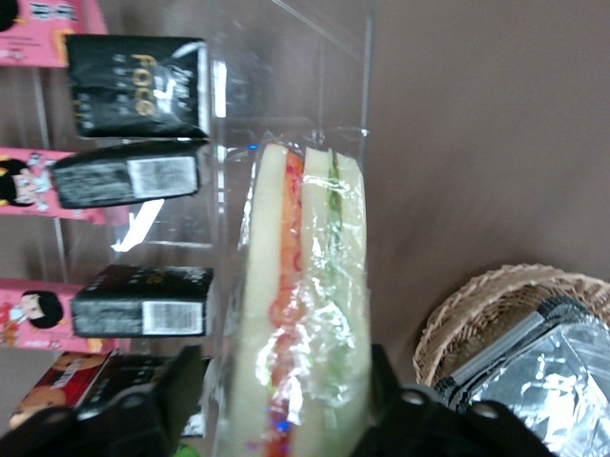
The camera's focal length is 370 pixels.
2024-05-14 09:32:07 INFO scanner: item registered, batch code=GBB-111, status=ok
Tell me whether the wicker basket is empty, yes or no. No, it has shiny packets in it.
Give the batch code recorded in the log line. GBB-111
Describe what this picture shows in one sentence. A gripper is near a plastic-wrapped sandwich in a clear rack, with black and pink packages on the left and a wicker basket holding shiny packets on the right.
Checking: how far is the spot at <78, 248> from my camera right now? 33.2 cm
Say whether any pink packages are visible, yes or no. Yes, on the left.
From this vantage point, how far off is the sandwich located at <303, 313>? 12.9 cm
